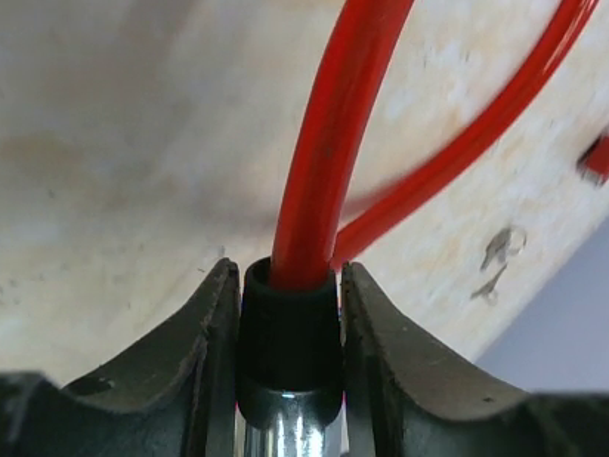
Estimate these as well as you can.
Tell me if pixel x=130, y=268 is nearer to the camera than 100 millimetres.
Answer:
no
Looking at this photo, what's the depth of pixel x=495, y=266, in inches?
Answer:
18.3
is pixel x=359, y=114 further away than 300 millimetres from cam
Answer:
no
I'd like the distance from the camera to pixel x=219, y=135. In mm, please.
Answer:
158
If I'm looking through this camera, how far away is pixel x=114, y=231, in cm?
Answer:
15.6
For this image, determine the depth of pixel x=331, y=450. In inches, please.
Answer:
5.4
